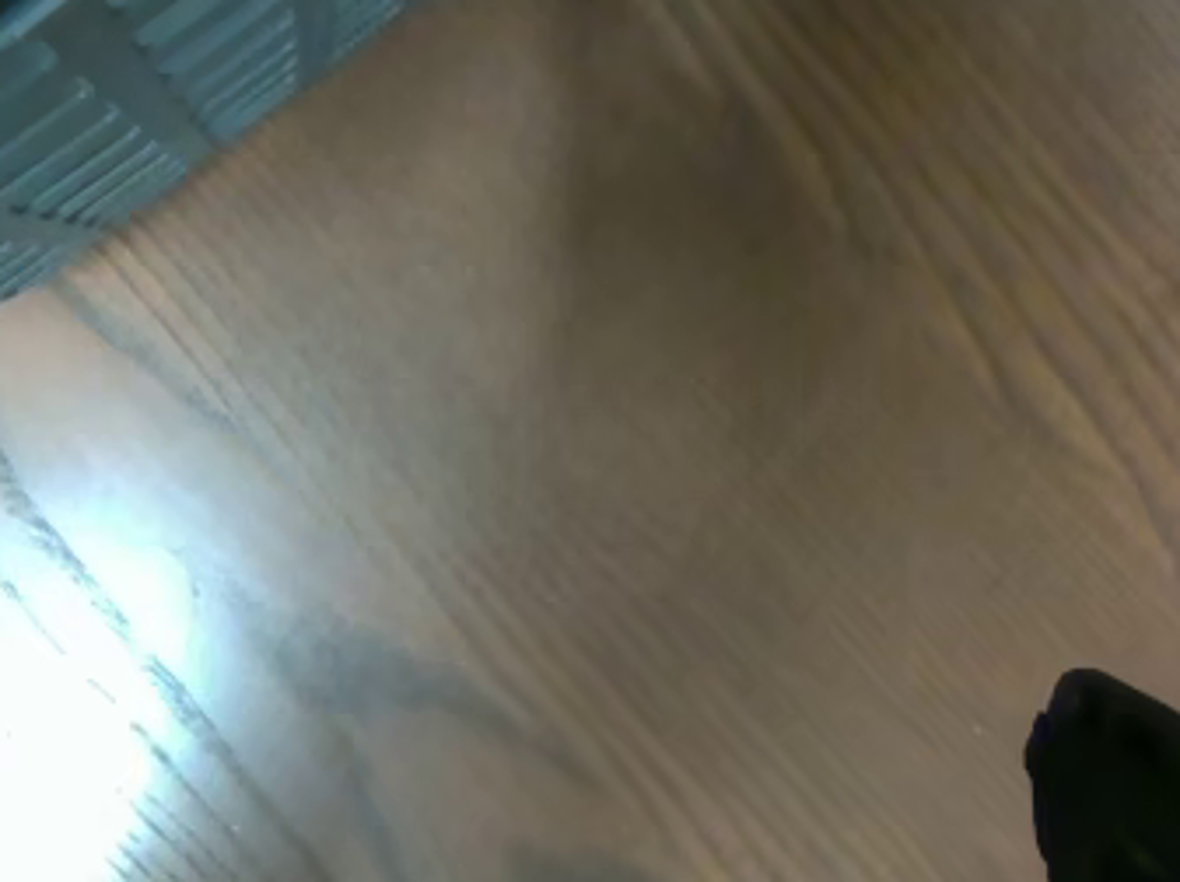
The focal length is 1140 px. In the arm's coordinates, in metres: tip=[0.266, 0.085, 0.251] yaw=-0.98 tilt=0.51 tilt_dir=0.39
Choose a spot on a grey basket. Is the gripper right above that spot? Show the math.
Grey basket: pixel (1, 5)
Where the gripper would land: (376, 482)
Error right in the image ≈ -0.049 m
Error up in the image ≈ 0.071 m
Image right, in the arm's axes = (cos(yaw), sin(yaw)) = (cos(-0.98), sin(-0.98)) = (0.557, -0.830)
Image up, in the arm's axes = (-sin(yaw), cos(yaw)) = (0.830, 0.557)
Move = error right × image right + error up × image up = -0.049 × (0.557, -0.830) + 0.071 × (0.830, 0.557) = (0.032, 0.080) m
New position = tip + move = (0.266, 0.085) + (0.032, 0.080) = (0.298, 0.165) m
Length of the move = √(0.032² + 0.080²) = 0.086 m
Lined up (within 0.02 m)? 0.086 ≥ 0.02, so no
